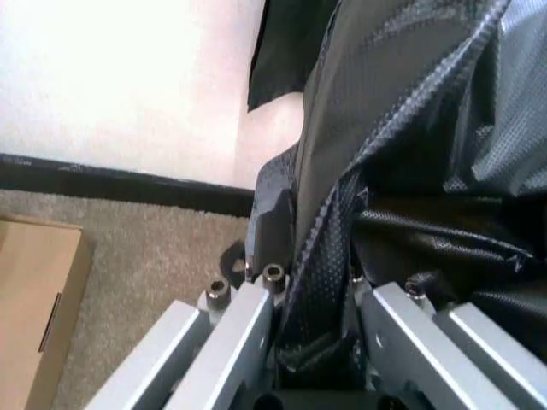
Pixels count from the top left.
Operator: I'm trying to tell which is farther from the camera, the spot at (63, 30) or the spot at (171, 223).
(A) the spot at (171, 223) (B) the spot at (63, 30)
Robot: A
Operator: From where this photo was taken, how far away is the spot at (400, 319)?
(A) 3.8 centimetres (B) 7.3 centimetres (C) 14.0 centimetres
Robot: B
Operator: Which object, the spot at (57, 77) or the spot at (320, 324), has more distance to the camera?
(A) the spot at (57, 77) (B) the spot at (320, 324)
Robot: A
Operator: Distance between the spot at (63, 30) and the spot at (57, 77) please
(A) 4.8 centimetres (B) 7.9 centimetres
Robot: A
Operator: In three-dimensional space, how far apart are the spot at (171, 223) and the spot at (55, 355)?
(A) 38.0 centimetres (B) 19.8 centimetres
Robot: B
